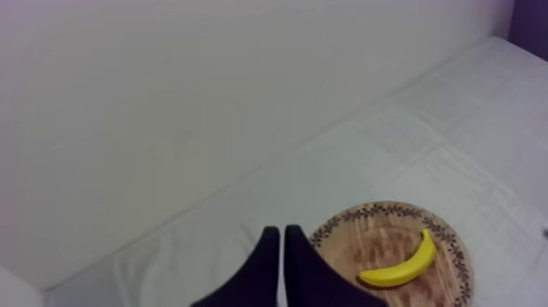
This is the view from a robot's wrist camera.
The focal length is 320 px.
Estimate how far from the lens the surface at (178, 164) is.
58.2 centimetres.
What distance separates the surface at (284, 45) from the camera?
56.9 centimetres.
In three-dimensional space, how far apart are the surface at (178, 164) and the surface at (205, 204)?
12.7 centimetres.
